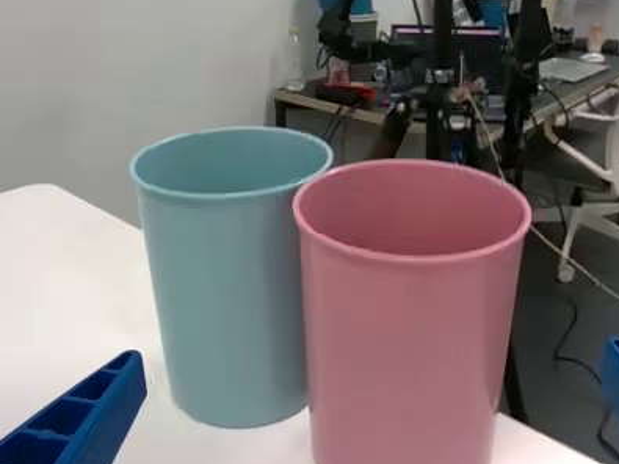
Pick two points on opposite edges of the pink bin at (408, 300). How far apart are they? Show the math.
True span ≈ 14.0 cm
Opposite edges: (307, 345), (507, 329)
Span in the image = √((507 − 307)² + (345 − 329)²) = 201 px
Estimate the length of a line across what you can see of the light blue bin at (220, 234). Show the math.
True span ≈ 26.6 cm
Opposite edges: (231, 129), (231, 427)
Span in the image = 427 − 129 = 298 px
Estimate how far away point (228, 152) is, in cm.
57.9
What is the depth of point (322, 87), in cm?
203.1
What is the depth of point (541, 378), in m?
1.802
